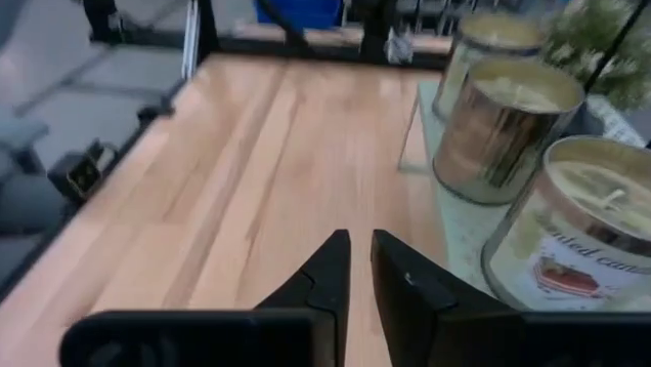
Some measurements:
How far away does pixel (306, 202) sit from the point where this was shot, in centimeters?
44
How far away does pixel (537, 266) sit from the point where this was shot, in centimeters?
17
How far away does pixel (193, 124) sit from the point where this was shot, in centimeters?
56
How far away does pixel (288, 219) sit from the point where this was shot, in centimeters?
42
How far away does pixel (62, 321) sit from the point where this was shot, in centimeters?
33
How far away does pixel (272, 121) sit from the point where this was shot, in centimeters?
57
